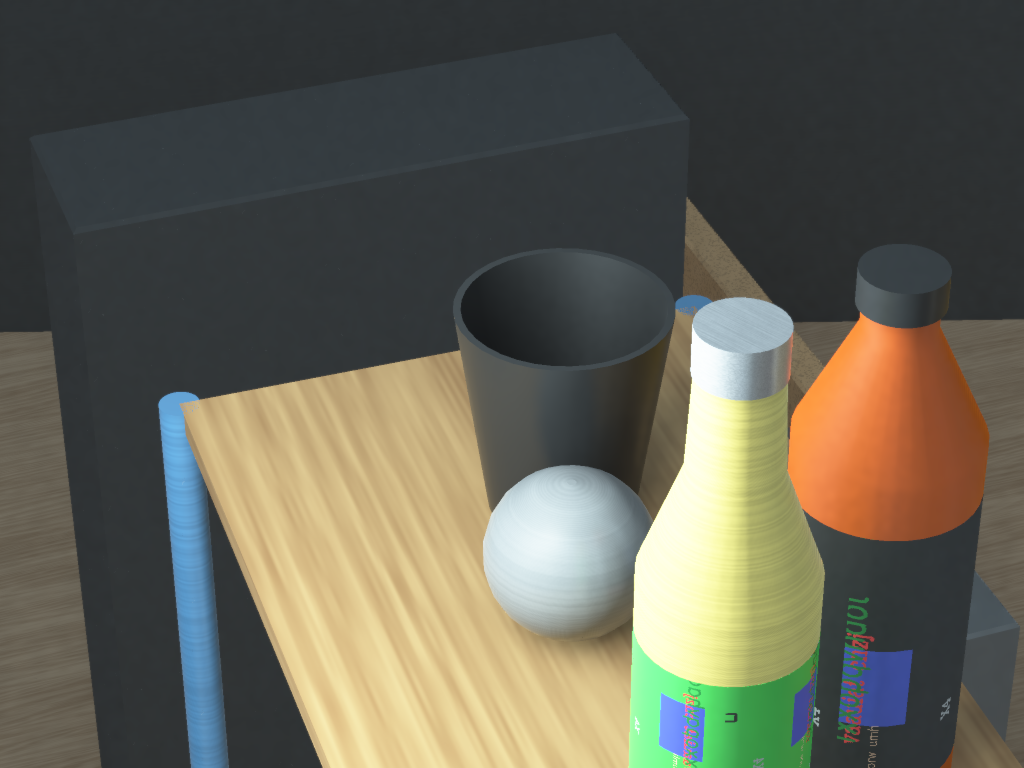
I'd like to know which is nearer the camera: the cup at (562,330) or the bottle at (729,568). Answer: the bottle
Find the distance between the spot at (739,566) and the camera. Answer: 0.864 m
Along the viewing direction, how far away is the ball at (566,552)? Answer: 1.036 m
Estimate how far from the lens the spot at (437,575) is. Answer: 1.112 m
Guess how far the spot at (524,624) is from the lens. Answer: 1.059 m
